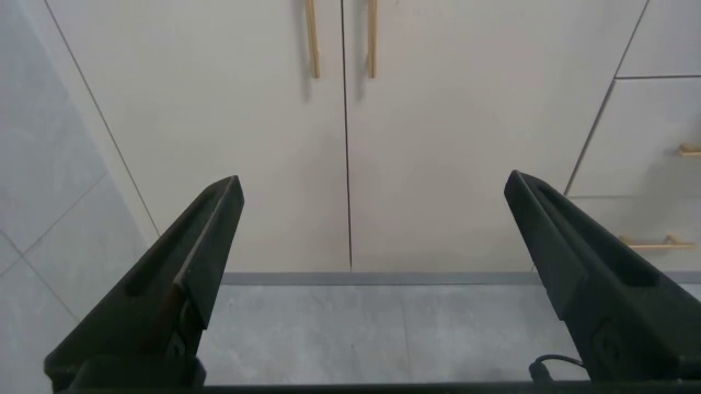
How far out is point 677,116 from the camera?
0.565 m

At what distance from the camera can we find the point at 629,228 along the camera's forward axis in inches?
27.95

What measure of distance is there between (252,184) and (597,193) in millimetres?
638

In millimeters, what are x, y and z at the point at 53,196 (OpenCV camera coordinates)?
(-450, -9, 535)

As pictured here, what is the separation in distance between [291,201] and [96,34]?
1.275 feet

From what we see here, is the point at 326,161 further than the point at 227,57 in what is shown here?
Yes

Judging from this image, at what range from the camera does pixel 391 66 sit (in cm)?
52.0

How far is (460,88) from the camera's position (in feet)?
1.764

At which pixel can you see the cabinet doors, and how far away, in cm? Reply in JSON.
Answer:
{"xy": [460, 142], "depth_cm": 59.7}

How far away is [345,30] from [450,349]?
2.149 feet

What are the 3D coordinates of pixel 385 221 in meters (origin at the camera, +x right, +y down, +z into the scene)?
(0.070, 0.038, 0.710)

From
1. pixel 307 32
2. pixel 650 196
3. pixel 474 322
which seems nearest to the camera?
pixel 307 32

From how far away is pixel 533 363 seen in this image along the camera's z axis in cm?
72.1

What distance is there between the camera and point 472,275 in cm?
85.9

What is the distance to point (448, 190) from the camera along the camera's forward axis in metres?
0.659

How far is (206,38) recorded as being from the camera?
0.500m

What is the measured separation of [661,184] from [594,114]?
0.226 m

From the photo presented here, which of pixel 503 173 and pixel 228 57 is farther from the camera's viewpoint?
pixel 503 173
